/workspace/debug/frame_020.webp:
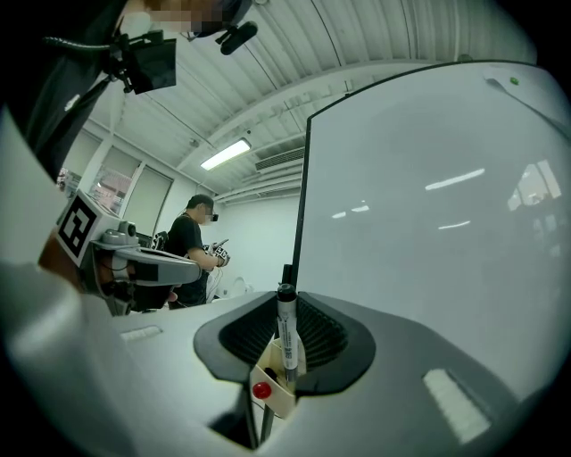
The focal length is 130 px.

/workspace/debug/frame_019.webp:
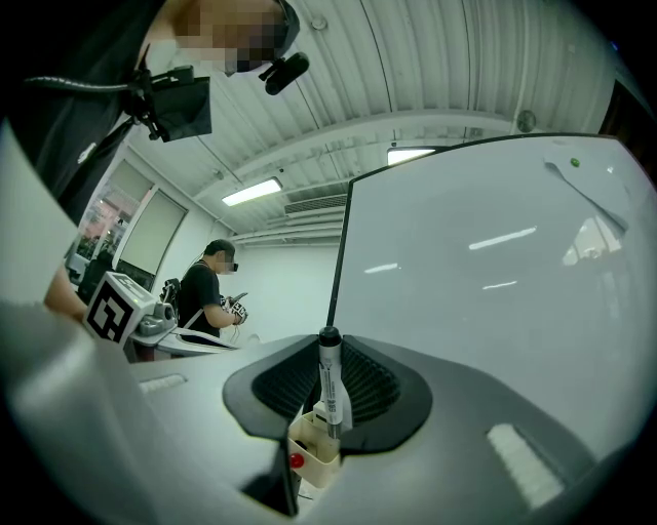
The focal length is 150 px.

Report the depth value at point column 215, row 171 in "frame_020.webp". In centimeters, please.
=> Roughly 275 centimeters from the viewpoint.
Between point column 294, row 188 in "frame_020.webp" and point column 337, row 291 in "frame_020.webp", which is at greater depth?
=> Point column 294, row 188 in "frame_020.webp", I'd say.
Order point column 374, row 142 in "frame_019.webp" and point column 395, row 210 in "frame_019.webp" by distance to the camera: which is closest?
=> Point column 395, row 210 in "frame_019.webp" is the nearer one.
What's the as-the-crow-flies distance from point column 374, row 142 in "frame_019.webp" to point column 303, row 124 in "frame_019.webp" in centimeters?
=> 75 centimeters
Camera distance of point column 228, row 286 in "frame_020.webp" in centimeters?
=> Roughly 288 centimeters.
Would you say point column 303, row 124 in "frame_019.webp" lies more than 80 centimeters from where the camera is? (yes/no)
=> Yes.
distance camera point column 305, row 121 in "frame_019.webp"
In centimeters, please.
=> I'd estimate 124 centimeters.
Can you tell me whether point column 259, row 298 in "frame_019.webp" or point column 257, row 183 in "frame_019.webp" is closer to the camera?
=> Point column 257, row 183 in "frame_019.webp" is closest.
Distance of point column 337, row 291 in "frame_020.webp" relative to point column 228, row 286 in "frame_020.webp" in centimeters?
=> About 329 centimeters.
